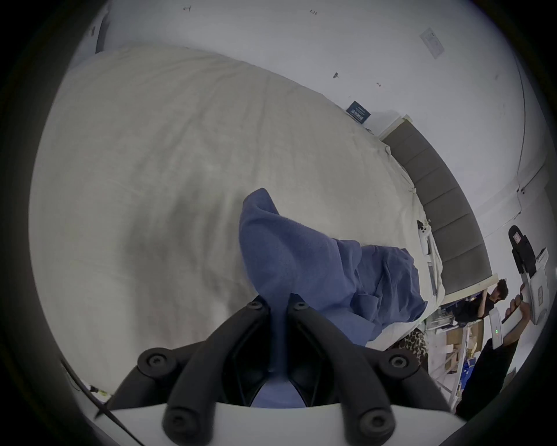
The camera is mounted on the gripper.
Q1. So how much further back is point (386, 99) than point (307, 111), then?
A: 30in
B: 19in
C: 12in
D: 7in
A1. C

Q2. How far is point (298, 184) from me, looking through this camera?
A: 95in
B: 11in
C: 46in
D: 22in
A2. B

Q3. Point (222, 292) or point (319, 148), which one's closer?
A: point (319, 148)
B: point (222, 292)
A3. B

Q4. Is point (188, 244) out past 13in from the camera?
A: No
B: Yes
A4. A

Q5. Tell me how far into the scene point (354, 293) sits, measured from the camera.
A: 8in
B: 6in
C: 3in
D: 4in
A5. A

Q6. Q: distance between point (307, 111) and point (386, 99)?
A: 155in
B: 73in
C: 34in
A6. C

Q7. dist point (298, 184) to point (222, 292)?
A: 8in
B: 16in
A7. A

